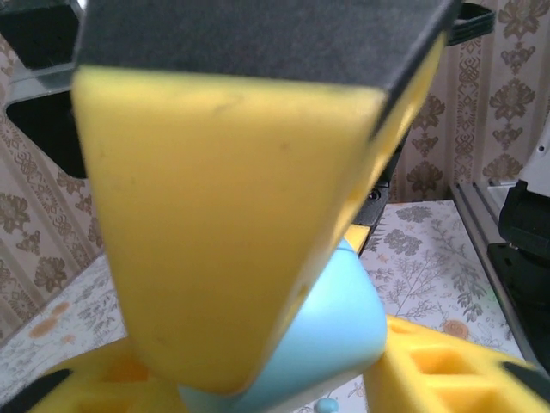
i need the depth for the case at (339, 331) Close to 6.0 centimetres.
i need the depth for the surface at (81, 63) Close to 3.7 centimetres.
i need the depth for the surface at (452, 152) Close to 64.3 centimetres.
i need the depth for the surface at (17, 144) Close to 59.1 centimetres.
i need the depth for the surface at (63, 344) Close to 49.2 centimetres.
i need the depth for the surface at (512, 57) Close to 54.8 centimetres.
